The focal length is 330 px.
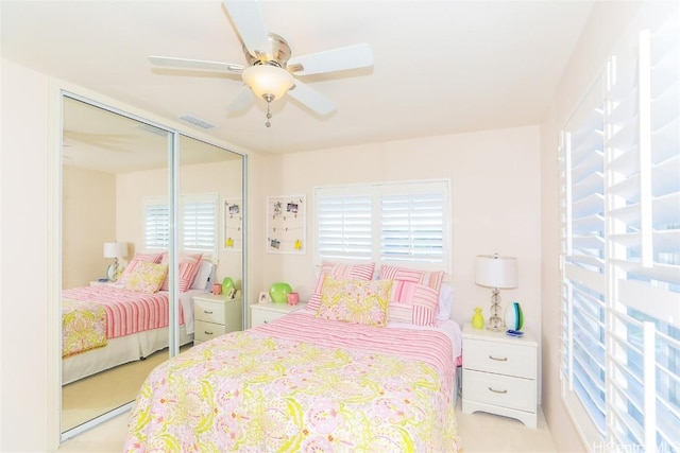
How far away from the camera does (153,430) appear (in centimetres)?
167

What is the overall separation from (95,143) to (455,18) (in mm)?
2484

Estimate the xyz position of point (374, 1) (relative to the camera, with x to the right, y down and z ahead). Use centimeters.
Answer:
(14, -93, 136)

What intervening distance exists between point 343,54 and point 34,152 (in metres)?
2.00

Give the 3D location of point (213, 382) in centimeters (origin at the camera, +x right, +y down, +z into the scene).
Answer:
(-63, 77, 164)

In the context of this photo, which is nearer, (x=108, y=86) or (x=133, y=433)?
(x=133, y=433)

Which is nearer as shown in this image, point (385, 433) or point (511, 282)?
point (385, 433)

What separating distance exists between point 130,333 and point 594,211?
3.19m

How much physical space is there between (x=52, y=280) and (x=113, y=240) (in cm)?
49

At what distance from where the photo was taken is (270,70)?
1.42 metres

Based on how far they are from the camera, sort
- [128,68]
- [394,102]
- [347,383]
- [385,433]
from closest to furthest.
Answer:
1. [385,433]
2. [347,383]
3. [128,68]
4. [394,102]

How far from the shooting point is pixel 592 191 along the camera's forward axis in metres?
1.43

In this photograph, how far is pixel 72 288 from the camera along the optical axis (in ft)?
7.39

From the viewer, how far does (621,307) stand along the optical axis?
110cm

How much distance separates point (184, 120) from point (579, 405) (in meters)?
3.27

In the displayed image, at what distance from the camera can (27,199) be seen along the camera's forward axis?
198 cm

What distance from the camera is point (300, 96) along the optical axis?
5.81ft

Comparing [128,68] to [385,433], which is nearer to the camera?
[385,433]

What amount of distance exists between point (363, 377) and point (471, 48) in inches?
69.3

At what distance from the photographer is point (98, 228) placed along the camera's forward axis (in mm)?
2422

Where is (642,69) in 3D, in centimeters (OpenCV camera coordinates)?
(77, -40, 85)

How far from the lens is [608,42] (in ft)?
4.04

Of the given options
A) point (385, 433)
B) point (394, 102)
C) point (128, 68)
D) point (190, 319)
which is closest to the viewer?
point (385, 433)
